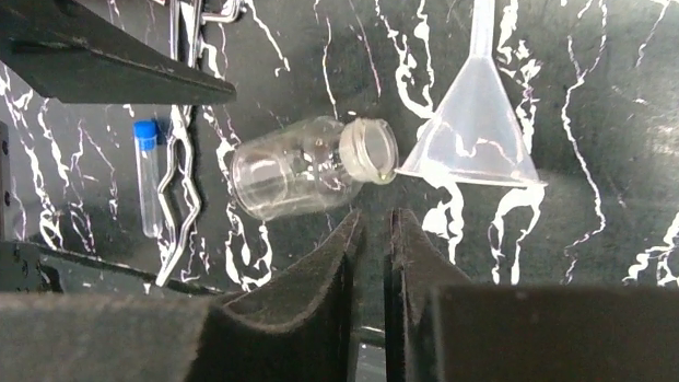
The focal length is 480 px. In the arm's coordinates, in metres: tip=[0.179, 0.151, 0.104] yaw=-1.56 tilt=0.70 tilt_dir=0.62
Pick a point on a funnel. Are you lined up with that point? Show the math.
Funnel: pixel (470, 150)
Where the gripper would land if lowered vertically: (463, 145)
Gap right in the image ≈ 0.004 m
Gap up in the image ≈ -0.003 m
Image right, in the arm's axes = (cos(yaw), sin(yaw)) = (cos(-1.56), sin(-1.56)) = (0.011, -1.000)
Image up, in the arm's axes = (-sin(yaw), cos(yaw)) = (1.000, 0.011)
Move = gap right × image right + gap up × image up = 0.004 × (0.011, -1.000) + (-0.003) × (1.000, 0.011) = (-0.003, -0.004) m
Goal = tip + move = (0.179, 0.151) + (-0.003, -0.004) = (0.176, 0.147) m
Distance to move = √((-0.003)² + (-0.004)²) = 0.005 m
Lined up (within 0.02 m)? 0.005 < 0.02, so yes
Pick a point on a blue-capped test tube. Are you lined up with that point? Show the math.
Blue-capped test tube: pixel (144, 126)
Where the gripper would land if lowered vertically: (463, 145)
Gap right in the image ≈ -0.208 m
Gap up in the image ≈ -0.011 m, after correcting for the viewing angle (in raw pixels, the point is above the landing spot)
Image right, in the arm's axes = (cos(yaw), sin(yaw)) = (cos(-1.56), sin(-1.56)) = (0.011, -1.000)
Image up, in the arm's axes = (-sin(yaw), cos(yaw)) = (1.000, 0.011)
Move = gap right × image right + gap up × image up = -0.208 × (0.011, -1.000) + (-0.011) × (1.000, 0.011) = (-0.013, 0.208) m
Goal = tip + move = (0.179, 0.151) + (-0.013, 0.208) = (0.166, 0.359) m
Distance to move = √((-0.013)² + 0.208²) = 0.208 m
Lined up (within 0.02 m)? 0.208 ≥ 0.02, so no
